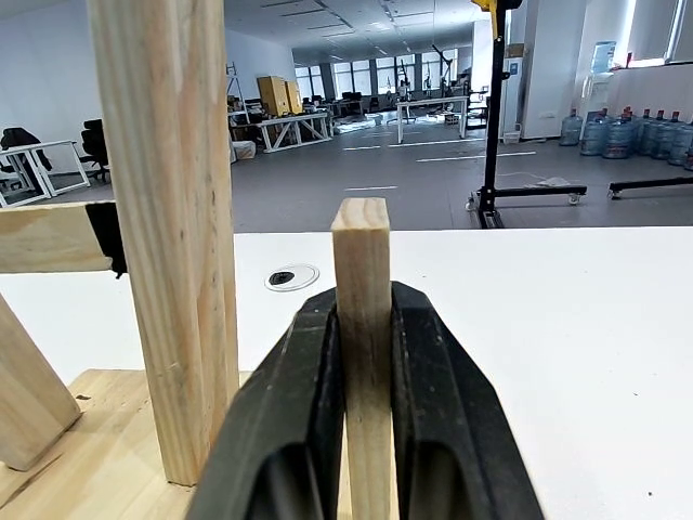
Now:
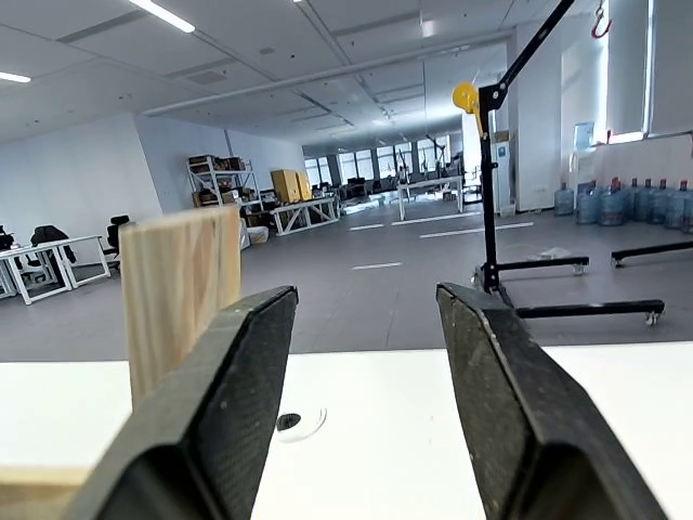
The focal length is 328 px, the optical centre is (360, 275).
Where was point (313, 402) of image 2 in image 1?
[307, 264]
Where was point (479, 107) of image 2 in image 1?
[496, 3]
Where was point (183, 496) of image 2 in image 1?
on the gripper
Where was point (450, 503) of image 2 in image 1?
hidden
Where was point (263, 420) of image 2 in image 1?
on the gripper
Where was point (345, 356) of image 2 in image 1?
hidden
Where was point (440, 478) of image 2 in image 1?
hidden
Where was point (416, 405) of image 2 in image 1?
[412, 266]
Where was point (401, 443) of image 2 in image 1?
hidden
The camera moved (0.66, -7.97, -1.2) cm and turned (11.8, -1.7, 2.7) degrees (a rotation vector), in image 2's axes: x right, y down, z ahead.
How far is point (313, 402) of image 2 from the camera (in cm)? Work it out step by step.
Match in image 1: (307, 264)
Lens distortion: small
Corrected for the turn = (307, 264) rotated by (-11.8, 1.7, -2.7) degrees = (317, 334)
Parallax in y = 334 - 402 = -68 px
Pixels from centre = 334 - 275 = 59 px
Depth = (focal length * move down - pixels from centre * move ahead) / parallax = (328 * (-7.97) - 59 * (-1.2)) / (-68) = (-2614.16 - (-70.8)) / (-68) = -2543.36 / (-68) = 37.4 cm
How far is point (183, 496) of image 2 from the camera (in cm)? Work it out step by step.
Match in image 1: it moves with the camera, so can't triangulate
Depth by eye ~ 5.5 cm
